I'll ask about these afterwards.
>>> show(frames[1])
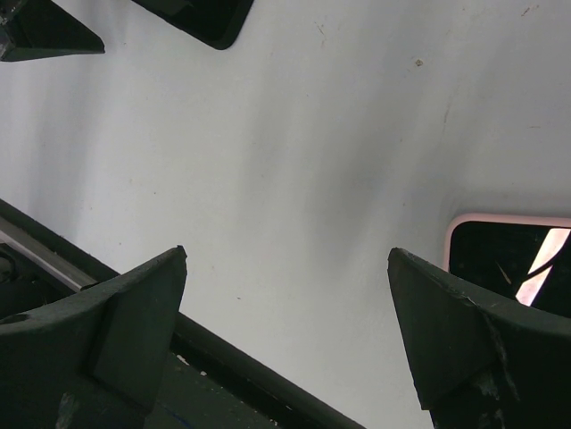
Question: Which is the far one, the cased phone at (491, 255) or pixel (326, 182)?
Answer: Ranking the cased phone at (491, 255) and pixel (326, 182) by depth, the farther comes out as pixel (326, 182).

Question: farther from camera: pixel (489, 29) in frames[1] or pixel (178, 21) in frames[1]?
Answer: Depth comparison of pixel (489, 29) in frames[1] and pixel (178, 21) in frames[1]: the farther is pixel (178, 21) in frames[1].

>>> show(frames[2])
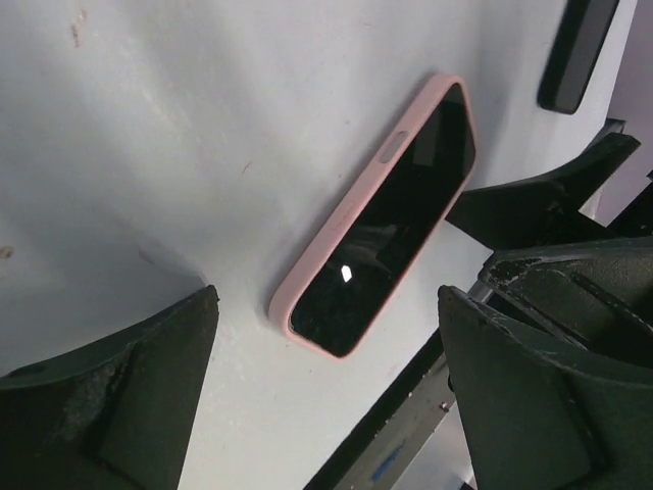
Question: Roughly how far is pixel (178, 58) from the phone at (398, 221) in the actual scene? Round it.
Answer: Straight-line distance, pixel (178, 58) to the phone at (398, 221): 13 centimetres.

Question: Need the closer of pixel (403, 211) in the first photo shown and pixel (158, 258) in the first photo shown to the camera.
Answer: Looking at pixel (403, 211) in the first photo shown and pixel (158, 258) in the first photo shown, the camera sits closer to pixel (158, 258) in the first photo shown.

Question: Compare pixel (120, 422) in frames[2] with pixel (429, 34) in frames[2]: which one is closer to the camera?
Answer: Between pixel (120, 422) in frames[2] and pixel (429, 34) in frames[2], the lens is nearest to pixel (120, 422) in frames[2].

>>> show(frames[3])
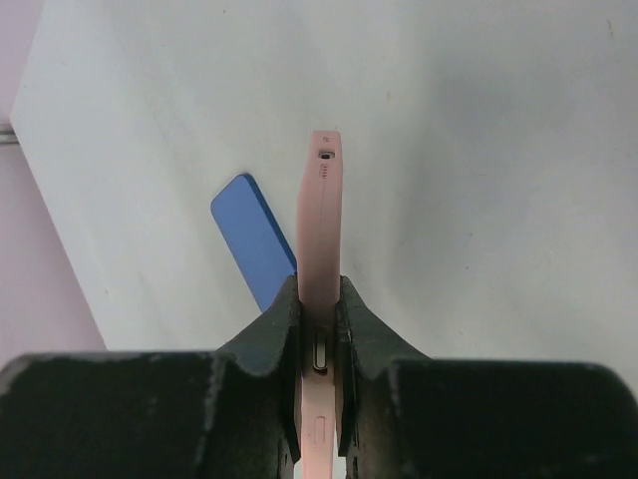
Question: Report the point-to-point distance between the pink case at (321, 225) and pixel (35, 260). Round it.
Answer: The distance of the pink case at (321, 225) from pixel (35, 260) is about 79 centimetres.

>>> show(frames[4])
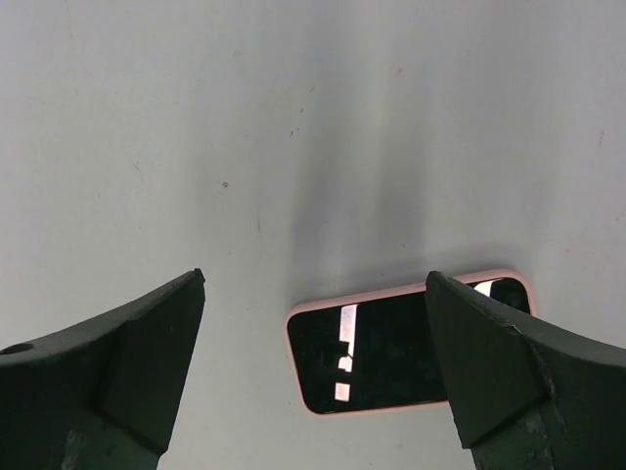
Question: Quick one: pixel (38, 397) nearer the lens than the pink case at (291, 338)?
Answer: yes

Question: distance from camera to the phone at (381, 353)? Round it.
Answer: The phone at (381, 353) sits 24 centimetres from the camera.

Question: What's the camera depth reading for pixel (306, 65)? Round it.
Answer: The camera's distance to pixel (306, 65) comes out to 25 centimetres.

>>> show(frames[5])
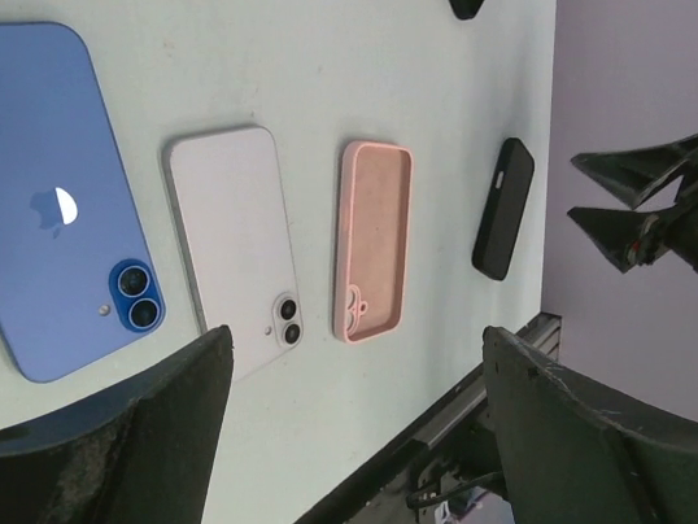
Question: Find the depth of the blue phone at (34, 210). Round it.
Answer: The blue phone at (34, 210) appears at a camera distance of 21 centimetres.

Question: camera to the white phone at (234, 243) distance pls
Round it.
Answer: Measured from the camera, the white phone at (234, 243) is 29 centimetres away.

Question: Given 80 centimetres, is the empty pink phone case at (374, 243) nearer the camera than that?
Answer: yes

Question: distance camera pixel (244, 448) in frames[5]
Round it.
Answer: The camera sees pixel (244, 448) in frames[5] at a depth of 33 centimetres.

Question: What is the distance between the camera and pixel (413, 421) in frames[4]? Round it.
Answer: The camera is separated from pixel (413, 421) in frames[4] by 25 centimetres.

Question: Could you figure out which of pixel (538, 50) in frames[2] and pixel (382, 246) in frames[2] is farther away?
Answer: Between pixel (538, 50) in frames[2] and pixel (382, 246) in frames[2], the greater distance from the camera belongs to pixel (538, 50) in frames[2].

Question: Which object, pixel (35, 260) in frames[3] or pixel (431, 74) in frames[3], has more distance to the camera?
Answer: Measured from the camera, the farther of pixel (35, 260) in frames[3] and pixel (431, 74) in frames[3] is pixel (35, 260) in frames[3].

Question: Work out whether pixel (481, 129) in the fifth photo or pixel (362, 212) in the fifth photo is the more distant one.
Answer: For pixel (481, 129) in the fifth photo versus pixel (362, 212) in the fifth photo, the deeper object is pixel (481, 129) in the fifth photo.

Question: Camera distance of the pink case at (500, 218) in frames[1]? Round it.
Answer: The distance from the camera to the pink case at (500, 218) in frames[1] is 20 centimetres.

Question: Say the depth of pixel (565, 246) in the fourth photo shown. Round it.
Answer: Seen from the camera, pixel (565, 246) in the fourth photo shown lies at a depth of 22 centimetres.

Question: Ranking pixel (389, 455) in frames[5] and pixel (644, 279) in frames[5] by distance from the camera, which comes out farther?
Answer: Between pixel (389, 455) in frames[5] and pixel (644, 279) in frames[5], the one lying at greater depth is pixel (644, 279) in frames[5].

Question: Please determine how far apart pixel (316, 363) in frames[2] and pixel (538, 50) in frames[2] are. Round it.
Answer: From pixel (316, 363) in frames[2] to pixel (538, 50) in frames[2] it is 26 centimetres.

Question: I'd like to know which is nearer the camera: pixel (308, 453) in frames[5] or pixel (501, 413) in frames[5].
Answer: Of pixel (308, 453) in frames[5] and pixel (501, 413) in frames[5], the camera is closer to pixel (501, 413) in frames[5].

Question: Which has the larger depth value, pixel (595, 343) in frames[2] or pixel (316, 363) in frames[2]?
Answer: Seen from the camera, of pixel (595, 343) in frames[2] and pixel (316, 363) in frames[2] the further one is pixel (316, 363) in frames[2].

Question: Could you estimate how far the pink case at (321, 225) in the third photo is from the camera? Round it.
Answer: The depth of the pink case at (321, 225) in the third photo is 11 centimetres.

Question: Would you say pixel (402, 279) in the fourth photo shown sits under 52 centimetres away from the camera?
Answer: yes

